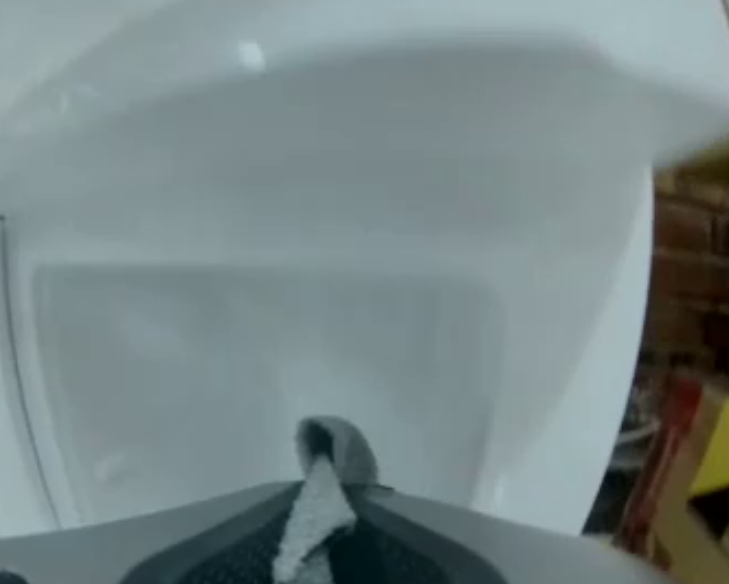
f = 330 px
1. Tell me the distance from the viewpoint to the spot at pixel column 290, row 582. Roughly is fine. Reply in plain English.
From the lens, the spot at pixel column 290, row 582 is about 7 centimetres away.
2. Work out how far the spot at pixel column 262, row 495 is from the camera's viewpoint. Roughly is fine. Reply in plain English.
Seen from the camera, the spot at pixel column 262, row 495 lies at a depth of 8 centimetres.
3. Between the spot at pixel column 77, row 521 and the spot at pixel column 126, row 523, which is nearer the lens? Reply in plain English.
In the depth comparison of the spot at pixel column 126, row 523 and the spot at pixel column 77, row 521, the closer one is the spot at pixel column 126, row 523.
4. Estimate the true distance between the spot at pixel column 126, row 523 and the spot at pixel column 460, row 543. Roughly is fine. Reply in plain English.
The vector from the spot at pixel column 126, row 523 to the spot at pixel column 460, row 543 has a length of 8 centimetres.
